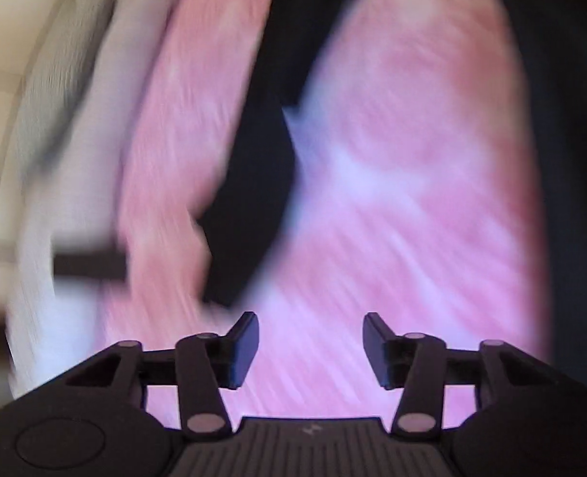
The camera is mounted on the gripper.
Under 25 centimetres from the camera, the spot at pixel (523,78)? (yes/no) Yes
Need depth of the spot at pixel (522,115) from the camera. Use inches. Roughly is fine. Around 7 inches
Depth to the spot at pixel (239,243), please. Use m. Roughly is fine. Around 0.33 metres
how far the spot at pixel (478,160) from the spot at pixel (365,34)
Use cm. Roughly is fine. Around 15 centimetres
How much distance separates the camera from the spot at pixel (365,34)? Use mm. Around 258 millimetres
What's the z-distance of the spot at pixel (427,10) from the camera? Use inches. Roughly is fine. Around 9 inches
